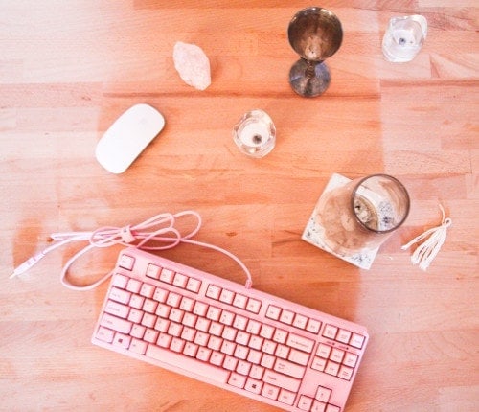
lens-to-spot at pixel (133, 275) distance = 1061 mm
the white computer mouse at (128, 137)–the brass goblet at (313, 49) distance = 279 mm
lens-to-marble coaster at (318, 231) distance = 1101 mm
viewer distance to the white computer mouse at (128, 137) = 1098 mm
